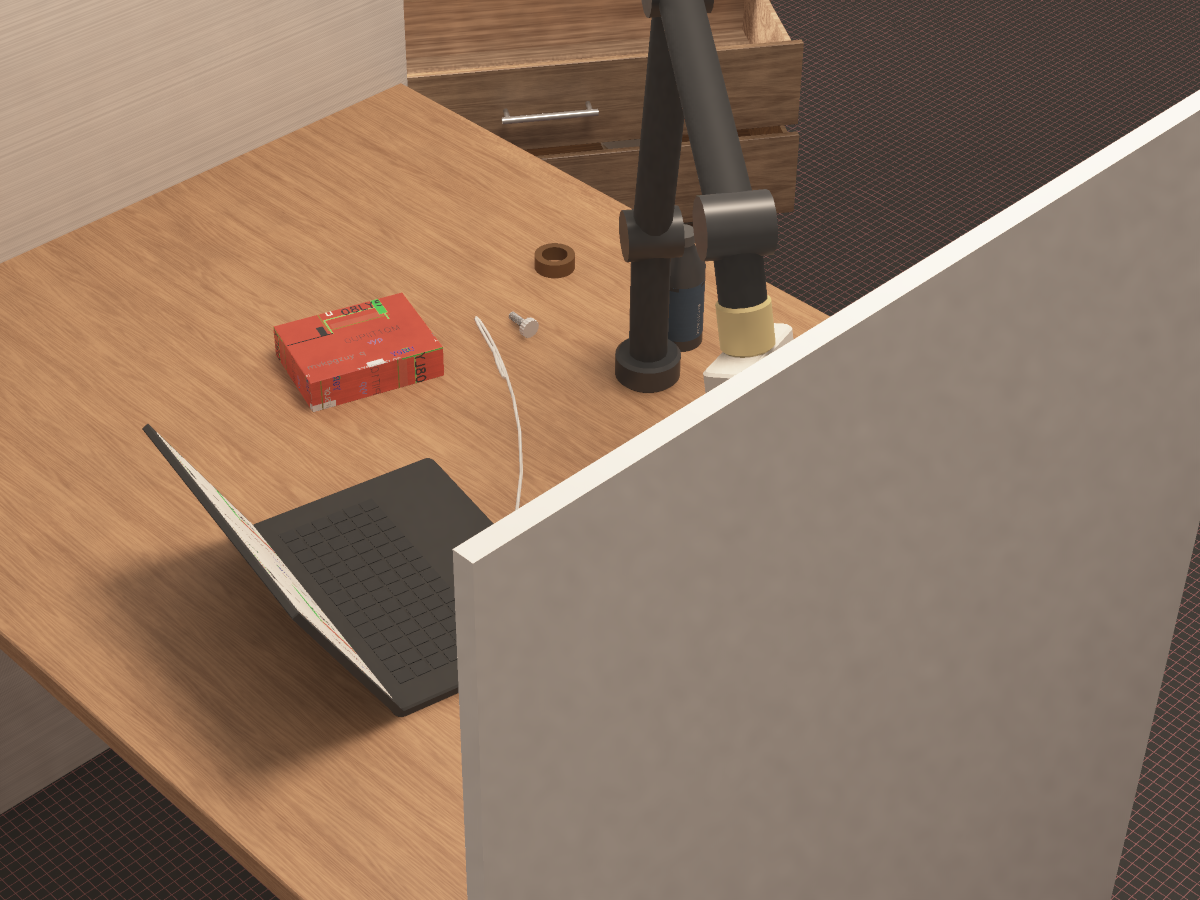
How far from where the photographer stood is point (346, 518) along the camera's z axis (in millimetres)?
2348

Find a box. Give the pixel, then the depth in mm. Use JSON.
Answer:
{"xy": [358, 351], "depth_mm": 2534}

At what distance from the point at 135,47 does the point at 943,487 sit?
1316 mm

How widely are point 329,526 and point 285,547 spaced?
55 millimetres

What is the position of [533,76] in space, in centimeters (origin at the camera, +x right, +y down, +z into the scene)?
(-10.1, -56.9, 336.7)

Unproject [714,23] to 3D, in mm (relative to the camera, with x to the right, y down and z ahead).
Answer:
(194, -721, 3739)

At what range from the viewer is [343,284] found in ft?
8.90

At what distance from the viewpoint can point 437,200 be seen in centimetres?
286.7

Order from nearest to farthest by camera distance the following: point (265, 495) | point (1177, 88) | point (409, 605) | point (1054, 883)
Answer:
point (409, 605), point (265, 495), point (1054, 883), point (1177, 88)

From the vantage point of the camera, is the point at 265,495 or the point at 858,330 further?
the point at 265,495

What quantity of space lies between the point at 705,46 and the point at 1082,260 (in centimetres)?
42.1

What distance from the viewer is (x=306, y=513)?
2.35m

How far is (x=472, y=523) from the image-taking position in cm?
234.5

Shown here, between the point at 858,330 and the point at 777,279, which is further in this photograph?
the point at 777,279

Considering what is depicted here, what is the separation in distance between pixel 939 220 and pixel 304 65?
1858mm

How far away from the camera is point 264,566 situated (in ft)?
6.71

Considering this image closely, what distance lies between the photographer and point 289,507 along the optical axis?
238.1 cm

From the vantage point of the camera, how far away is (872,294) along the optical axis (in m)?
1.71
